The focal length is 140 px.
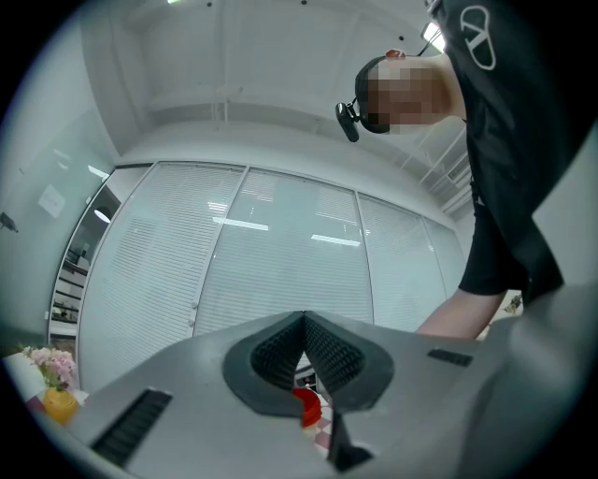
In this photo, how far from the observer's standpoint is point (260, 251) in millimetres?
849

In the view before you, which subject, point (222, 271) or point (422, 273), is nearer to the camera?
point (222, 271)

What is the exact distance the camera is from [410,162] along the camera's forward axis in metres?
1.796

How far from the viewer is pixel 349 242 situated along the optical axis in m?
1.021

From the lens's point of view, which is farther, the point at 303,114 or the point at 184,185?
the point at 303,114

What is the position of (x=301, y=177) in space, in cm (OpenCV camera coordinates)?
(2.0, -56.6, 123.5)

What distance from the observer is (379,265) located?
99.0cm

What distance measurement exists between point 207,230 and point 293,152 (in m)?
1.210

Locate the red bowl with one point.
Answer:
(307, 409)

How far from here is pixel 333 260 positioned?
0.924 m

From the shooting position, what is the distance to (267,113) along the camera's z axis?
5.060 ft

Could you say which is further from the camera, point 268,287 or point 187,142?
point 187,142

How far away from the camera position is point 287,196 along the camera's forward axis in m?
1.098

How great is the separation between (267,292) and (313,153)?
151.7 centimetres

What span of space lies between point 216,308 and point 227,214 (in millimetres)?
605

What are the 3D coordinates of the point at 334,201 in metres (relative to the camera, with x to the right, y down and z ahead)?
(0.313, -0.325, 1.191)

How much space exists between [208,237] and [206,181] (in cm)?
56.1

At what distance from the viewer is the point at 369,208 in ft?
4.143
